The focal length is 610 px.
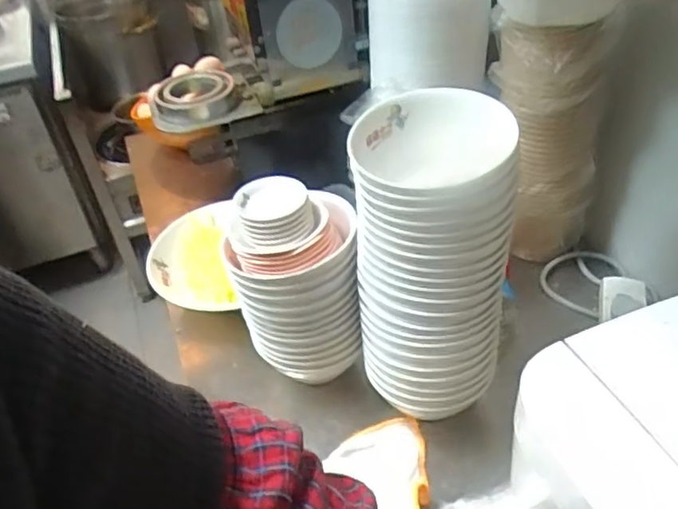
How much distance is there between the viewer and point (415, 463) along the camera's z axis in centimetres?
66.7

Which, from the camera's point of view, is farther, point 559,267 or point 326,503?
point 559,267

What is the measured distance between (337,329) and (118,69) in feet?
5.518

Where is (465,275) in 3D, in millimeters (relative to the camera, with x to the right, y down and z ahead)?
(112, 19, 541)

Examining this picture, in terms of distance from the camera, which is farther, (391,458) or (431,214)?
(391,458)

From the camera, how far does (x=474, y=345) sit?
0.589 m

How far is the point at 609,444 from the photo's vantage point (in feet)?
1.431

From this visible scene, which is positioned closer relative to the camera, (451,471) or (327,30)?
(451,471)

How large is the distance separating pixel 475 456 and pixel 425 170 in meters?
0.336

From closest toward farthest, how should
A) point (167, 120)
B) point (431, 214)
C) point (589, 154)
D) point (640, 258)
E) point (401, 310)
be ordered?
point (431, 214) → point (401, 310) → point (589, 154) → point (640, 258) → point (167, 120)

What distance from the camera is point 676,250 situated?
0.803 meters

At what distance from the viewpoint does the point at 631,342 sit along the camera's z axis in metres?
0.502

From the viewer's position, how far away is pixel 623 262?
853mm

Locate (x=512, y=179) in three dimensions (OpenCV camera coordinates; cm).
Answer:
(14.4, -6.2, 50.7)

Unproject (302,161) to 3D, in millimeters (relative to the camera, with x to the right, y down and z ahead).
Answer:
(-60, -155, 1018)

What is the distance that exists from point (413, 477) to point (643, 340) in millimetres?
276

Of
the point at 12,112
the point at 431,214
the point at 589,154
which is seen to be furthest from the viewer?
the point at 12,112

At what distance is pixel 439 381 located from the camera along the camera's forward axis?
2.000 feet

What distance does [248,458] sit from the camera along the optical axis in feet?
1.066

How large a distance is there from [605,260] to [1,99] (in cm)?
156.2

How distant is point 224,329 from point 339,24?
0.448 metres

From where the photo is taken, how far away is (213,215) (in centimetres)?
92.7

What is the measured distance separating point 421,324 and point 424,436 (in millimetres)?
193
